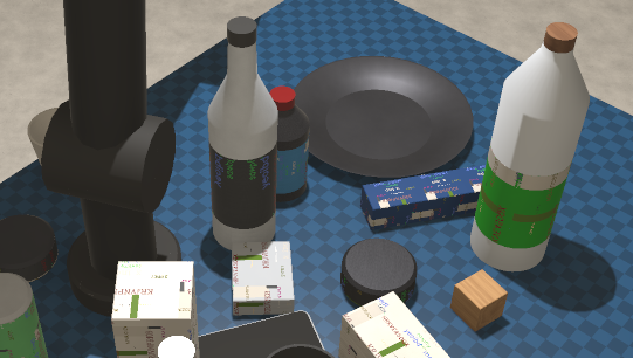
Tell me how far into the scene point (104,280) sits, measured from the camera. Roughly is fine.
1120 millimeters
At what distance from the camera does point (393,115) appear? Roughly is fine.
1386 millimeters
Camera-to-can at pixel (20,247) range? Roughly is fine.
1148 millimeters
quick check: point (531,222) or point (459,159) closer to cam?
point (531,222)
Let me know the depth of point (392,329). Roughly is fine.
1044 millimeters
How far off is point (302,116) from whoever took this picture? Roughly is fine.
1209 millimeters
